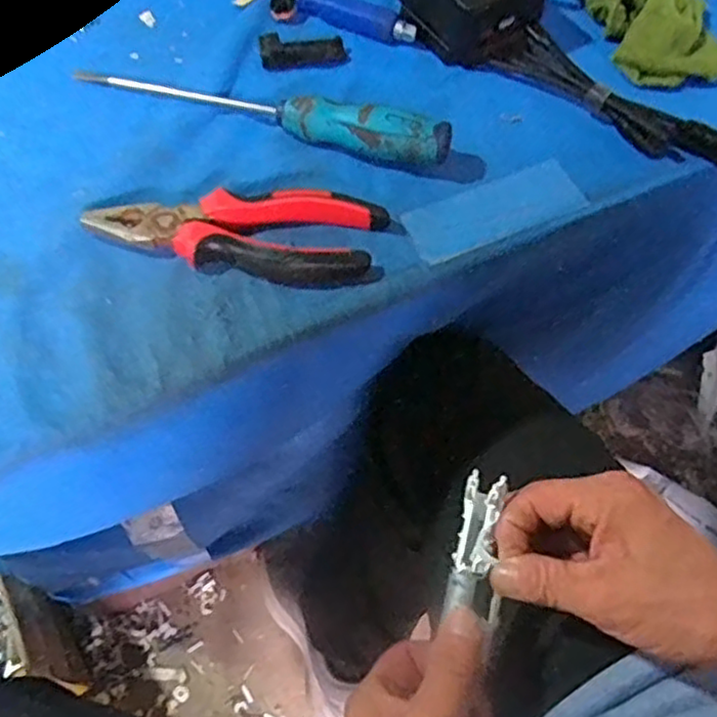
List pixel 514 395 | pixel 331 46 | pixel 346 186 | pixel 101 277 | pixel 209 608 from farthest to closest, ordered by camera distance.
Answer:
pixel 209 608 → pixel 514 395 → pixel 331 46 → pixel 346 186 → pixel 101 277

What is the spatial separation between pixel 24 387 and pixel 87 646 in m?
0.647

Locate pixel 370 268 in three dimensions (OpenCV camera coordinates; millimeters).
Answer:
(7, -50, 392)

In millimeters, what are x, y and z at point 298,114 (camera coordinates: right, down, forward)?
(-36, -149, 425)

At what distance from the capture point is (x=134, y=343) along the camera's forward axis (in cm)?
36.6

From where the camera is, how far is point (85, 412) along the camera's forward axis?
0.347 meters

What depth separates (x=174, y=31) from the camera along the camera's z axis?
494 mm

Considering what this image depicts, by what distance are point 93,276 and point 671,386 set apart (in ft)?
2.664

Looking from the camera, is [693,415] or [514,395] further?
[693,415]

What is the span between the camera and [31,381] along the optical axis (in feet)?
1.154

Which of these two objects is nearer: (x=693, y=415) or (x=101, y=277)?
(x=101, y=277)

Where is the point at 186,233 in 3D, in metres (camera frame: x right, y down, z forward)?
(-0.094, -0.068, 0.381)

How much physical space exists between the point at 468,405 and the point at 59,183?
1.245ft

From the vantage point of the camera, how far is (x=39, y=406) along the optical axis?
1.135 feet

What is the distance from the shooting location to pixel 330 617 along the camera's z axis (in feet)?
2.560

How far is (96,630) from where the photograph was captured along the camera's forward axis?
880 millimetres

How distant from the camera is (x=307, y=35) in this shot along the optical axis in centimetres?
49.0

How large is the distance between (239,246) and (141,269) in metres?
0.058

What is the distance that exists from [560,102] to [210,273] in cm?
26.0

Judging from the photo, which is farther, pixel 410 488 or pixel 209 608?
pixel 209 608

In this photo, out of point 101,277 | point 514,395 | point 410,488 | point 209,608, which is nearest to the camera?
point 101,277

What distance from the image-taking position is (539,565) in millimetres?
337

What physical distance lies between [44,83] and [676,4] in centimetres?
43.7
